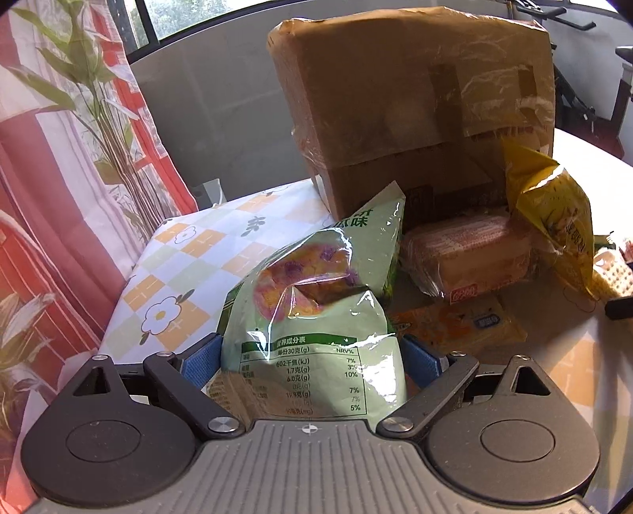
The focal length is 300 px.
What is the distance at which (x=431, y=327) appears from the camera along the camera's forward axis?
0.173 metres

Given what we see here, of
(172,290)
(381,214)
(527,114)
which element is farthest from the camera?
(172,290)

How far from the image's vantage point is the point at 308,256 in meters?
0.140

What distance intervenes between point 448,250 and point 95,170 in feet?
1.701

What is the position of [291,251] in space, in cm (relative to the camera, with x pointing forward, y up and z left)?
(14.3, 0.8, 0.9)

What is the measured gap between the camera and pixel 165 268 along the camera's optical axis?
37.3 cm

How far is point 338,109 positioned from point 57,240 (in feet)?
1.223

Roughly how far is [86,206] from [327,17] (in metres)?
1.311

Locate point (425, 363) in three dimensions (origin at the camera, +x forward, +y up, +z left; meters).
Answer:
(0.105, -0.037, -0.045)

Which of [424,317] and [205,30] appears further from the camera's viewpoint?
[205,30]

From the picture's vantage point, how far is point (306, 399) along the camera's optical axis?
0.330 feet

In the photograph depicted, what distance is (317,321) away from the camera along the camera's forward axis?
4.61 inches

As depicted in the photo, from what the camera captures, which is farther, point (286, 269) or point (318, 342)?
point (286, 269)

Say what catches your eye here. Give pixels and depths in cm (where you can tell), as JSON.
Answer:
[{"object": "pink-wrapped cake pack", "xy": [471, 253], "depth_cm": 16.1}, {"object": "flat orange packet", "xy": [459, 324], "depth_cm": 16.8}, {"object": "red curtain", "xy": [59, 158]}, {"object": "pale green chip bag", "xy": [313, 316], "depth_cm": 11.9}]

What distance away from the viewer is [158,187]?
0.584m

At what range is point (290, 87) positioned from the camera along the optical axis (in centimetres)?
25.2

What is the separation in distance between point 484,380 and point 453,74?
239mm

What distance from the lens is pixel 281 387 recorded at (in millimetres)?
105
